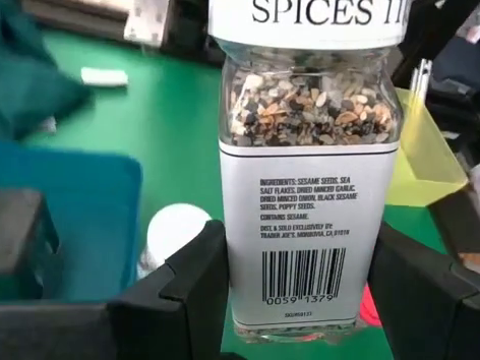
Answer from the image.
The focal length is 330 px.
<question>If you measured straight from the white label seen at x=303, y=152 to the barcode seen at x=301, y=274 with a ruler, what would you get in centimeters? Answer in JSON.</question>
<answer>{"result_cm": 3.7}</answer>
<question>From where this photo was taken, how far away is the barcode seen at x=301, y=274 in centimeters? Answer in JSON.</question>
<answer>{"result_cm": 9.0}</answer>
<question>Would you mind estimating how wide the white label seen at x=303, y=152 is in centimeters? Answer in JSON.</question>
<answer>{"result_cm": 3.9}</answer>
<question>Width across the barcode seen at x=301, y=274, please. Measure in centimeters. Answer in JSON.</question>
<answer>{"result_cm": 2.2}</answer>
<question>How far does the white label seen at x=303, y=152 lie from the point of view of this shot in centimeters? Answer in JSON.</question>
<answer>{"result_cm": 7.2}</answer>
